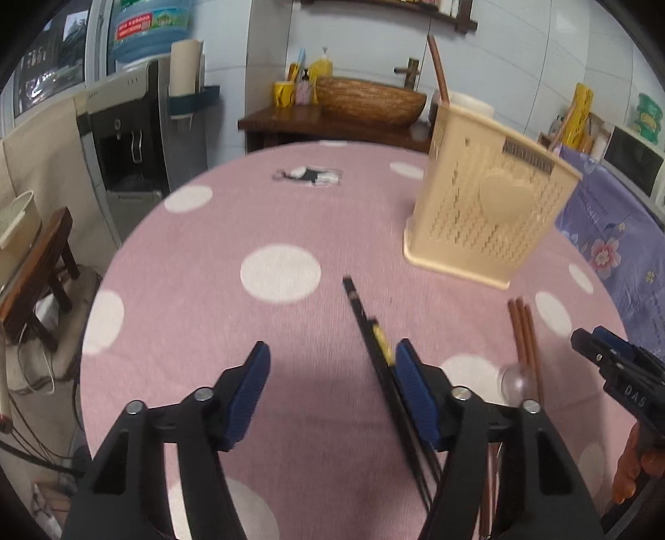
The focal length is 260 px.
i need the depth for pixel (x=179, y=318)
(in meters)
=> 0.175 m
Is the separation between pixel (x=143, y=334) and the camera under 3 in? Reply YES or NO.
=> NO
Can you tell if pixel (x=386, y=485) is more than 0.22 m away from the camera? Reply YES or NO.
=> NO
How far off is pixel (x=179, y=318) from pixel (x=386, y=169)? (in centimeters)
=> 39.8 cm
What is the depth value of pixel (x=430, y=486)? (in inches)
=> 4.4 in
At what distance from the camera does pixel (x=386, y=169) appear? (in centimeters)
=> 41.9 cm
